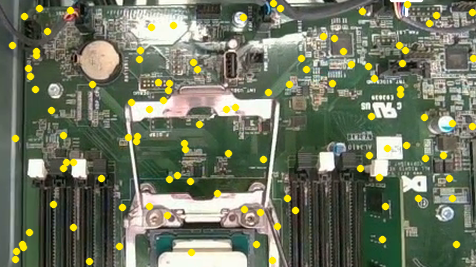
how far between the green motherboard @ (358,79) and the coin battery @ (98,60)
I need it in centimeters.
13.1 centimeters
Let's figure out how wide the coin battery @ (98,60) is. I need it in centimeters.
2.1 centimeters
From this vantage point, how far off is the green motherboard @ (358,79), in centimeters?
21.1 centimeters
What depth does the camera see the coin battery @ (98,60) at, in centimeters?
20.8 centimeters
